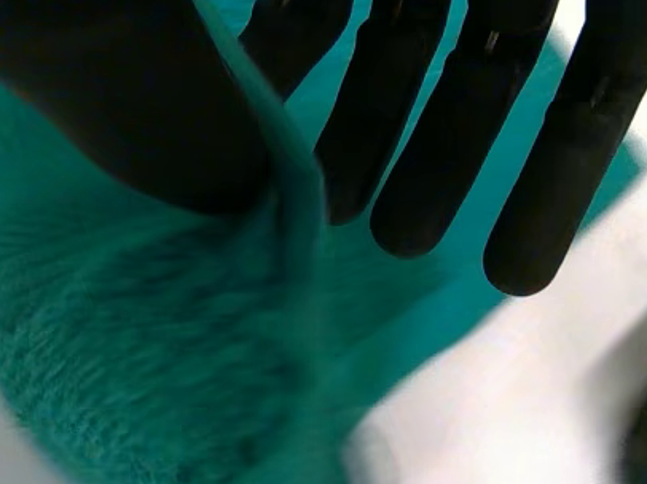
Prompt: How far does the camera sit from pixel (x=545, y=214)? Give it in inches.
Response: 4.8 in.

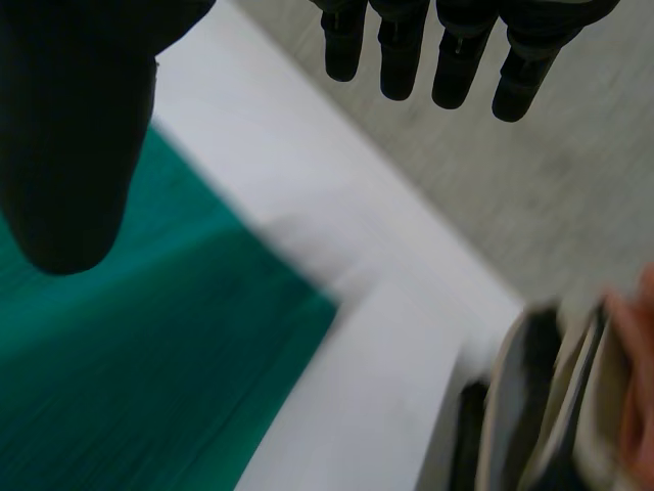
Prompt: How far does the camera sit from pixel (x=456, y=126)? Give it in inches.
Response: 21.8 in.

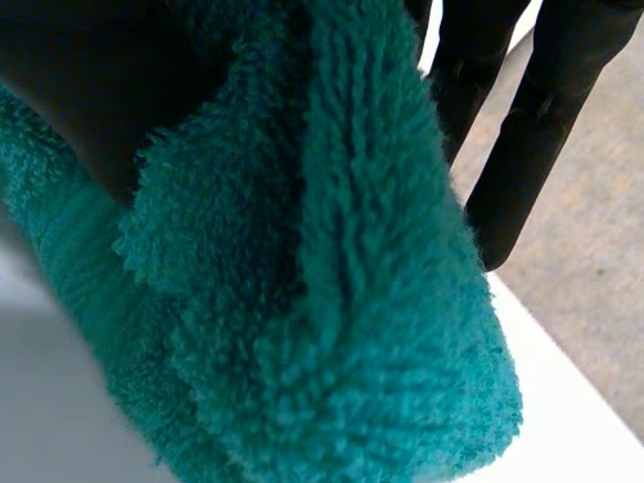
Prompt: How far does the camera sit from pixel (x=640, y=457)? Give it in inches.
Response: 18.5 in.

